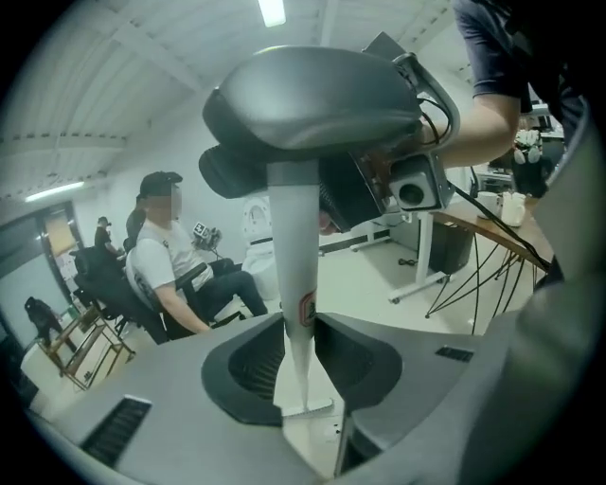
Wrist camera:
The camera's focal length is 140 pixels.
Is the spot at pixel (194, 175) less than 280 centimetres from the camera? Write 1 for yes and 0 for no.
1
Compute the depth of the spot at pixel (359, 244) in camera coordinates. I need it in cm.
I'd estimate 180.5 centimetres.
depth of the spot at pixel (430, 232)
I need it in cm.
Estimated at 73.2 centimetres.
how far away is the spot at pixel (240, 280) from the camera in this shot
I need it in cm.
It's roughly 91.6 centimetres from the lens.
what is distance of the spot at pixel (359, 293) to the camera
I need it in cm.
It's roughly 114.3 centimetres from the lens.
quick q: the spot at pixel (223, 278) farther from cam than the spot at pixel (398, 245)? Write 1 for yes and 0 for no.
0
